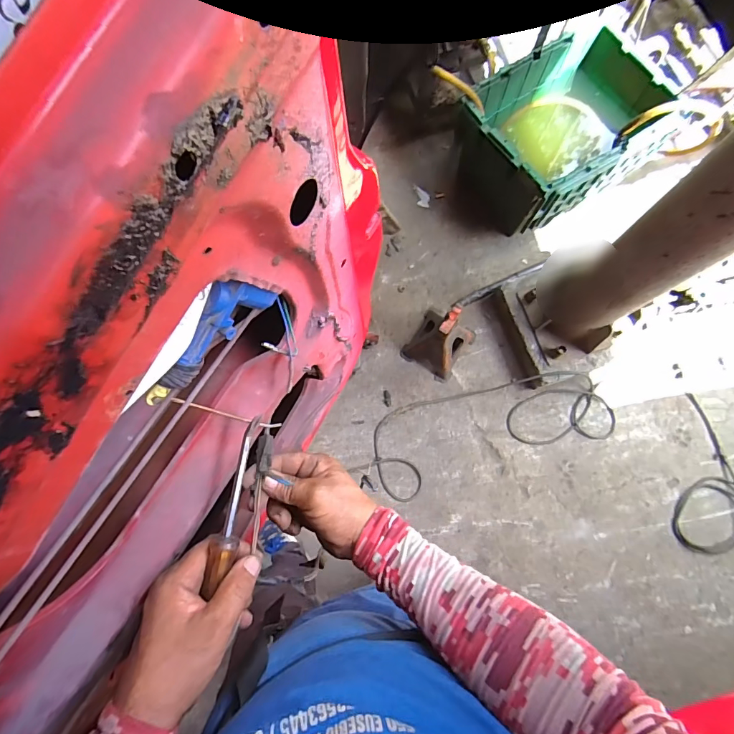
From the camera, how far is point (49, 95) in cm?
10.9

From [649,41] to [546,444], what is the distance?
5.529 ft

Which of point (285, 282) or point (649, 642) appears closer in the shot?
point (285, 282)

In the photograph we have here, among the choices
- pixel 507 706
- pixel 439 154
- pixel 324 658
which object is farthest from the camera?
pixel 439 154

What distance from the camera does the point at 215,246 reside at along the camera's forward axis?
0.206 meters

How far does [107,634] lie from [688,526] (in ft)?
5.066

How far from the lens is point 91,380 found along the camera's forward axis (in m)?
0.151

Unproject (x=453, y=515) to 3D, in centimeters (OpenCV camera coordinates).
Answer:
(26.7, 46.0, 125.2)

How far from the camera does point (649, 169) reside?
159.1 cm

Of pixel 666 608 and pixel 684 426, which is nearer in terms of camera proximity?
pixel 666 608

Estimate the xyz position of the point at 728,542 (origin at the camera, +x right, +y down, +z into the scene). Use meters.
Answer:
(1.099, 0.533, 1.230)

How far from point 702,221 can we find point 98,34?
0.926 m

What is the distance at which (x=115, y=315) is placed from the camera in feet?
0.468

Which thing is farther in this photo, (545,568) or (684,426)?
(684,426)

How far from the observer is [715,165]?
0.667 m

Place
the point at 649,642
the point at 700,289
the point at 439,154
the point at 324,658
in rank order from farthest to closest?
the point at 439,154 > the point at 700,289 > the point at 649,642 > the point at 324,658

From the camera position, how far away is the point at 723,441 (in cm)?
135.3

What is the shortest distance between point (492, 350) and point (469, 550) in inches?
25.60

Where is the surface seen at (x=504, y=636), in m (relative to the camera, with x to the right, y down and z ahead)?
(0.100, 0.196, 0.295)

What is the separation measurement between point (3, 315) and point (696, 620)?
66.15 inches

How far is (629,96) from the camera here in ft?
4.488

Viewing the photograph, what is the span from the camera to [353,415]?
52.79 inches

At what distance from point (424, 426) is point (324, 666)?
3.425ft
